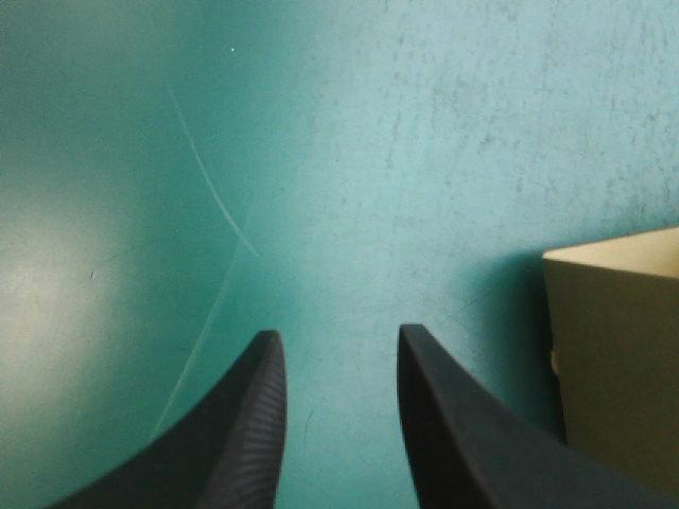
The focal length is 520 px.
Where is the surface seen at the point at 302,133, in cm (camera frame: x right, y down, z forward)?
(-1.8, -5.3, 29.1)

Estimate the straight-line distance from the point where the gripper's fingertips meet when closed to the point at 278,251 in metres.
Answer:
0.169

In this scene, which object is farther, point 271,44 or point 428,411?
point 271,44

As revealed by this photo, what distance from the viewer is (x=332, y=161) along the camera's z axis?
0.293 m

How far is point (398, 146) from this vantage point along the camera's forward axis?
300mm

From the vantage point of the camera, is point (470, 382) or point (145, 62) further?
point (145, 62)

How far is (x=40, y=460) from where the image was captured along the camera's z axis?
10.17 inches

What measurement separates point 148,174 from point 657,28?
32.2 centimetres

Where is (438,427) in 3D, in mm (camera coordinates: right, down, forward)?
(16, 31, 82)

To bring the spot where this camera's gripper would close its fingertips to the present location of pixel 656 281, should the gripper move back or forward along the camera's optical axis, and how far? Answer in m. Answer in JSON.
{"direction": "forward", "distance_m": 0.092}

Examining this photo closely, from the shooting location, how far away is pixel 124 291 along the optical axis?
0.270 meters

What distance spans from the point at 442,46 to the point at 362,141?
0.249 ft

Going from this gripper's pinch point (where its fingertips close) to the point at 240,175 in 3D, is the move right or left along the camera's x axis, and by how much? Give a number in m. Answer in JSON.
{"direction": "left", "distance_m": 0.053}

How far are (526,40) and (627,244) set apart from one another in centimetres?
13.3

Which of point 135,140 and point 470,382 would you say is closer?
point 470,382

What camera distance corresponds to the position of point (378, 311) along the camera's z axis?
291mm

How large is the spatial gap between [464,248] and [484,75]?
4.08 inches

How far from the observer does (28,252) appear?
26.4 centimetres

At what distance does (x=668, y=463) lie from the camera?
0.224 m

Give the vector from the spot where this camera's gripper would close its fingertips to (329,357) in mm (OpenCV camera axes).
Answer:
(-5, 39, 164)

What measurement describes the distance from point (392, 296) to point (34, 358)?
18.4cm

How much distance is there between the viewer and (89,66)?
0.275 metres

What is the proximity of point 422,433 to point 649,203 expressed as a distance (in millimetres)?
295

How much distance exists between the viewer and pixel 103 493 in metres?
0.062

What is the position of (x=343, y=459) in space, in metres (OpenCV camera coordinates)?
(0.004, 0.124, 0.283)
